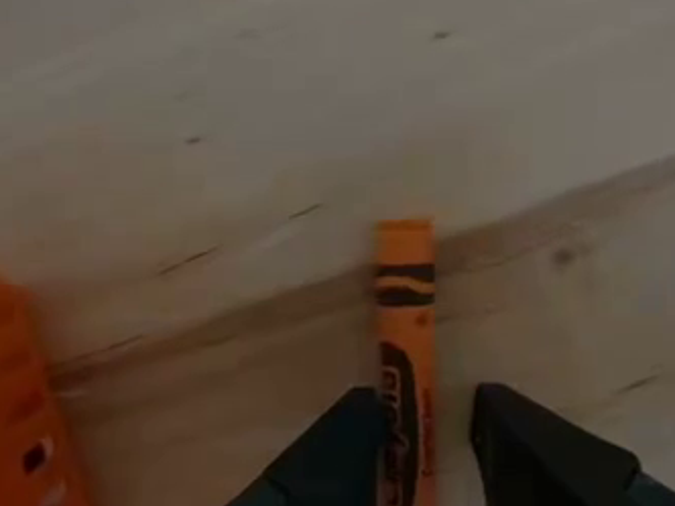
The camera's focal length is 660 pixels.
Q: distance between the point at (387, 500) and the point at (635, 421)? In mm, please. The distance is about 41 mm.
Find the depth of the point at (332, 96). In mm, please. It's about 98 mm away.
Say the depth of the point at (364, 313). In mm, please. Approximately 101 mm.
